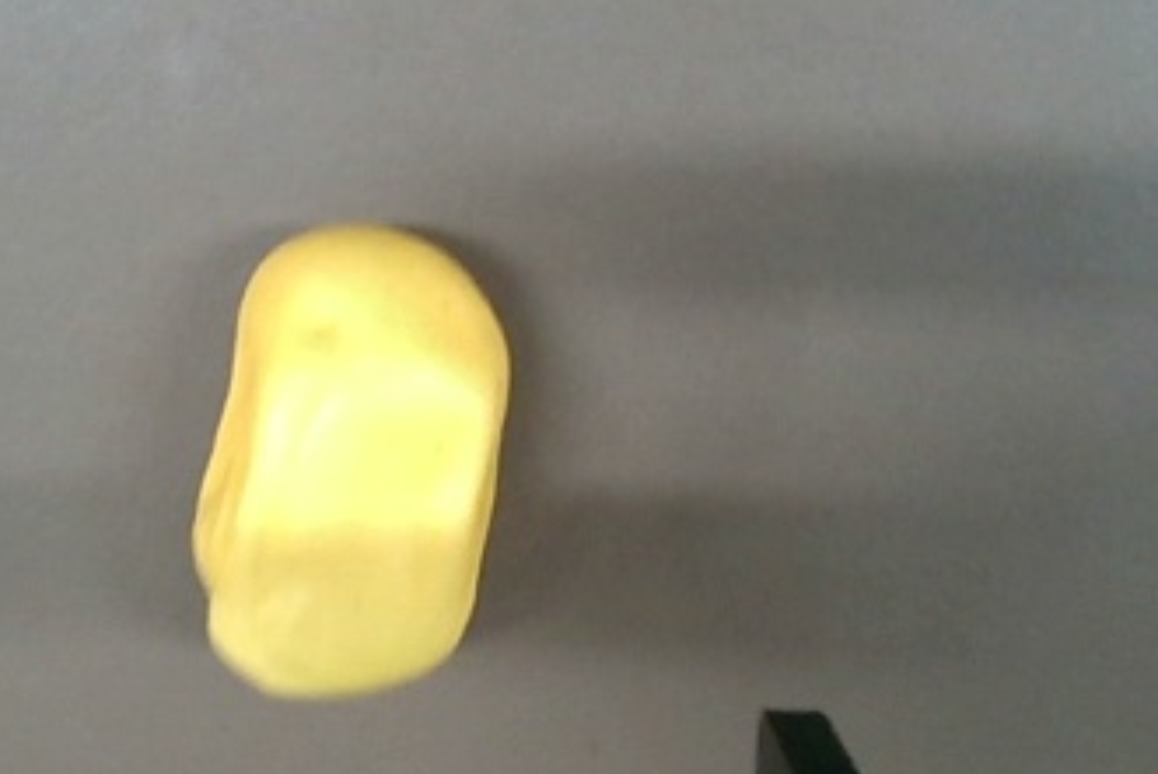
Q: Compute the depth of the pale yellow oblong potato in camera coordinates.
A: 256mm.
Q: How much jaw opening does the pale yellow oblong potato require?
A: 55mm.
Q: What is the longest dimension of the pale yellow oblong potato?
A: 93mm.
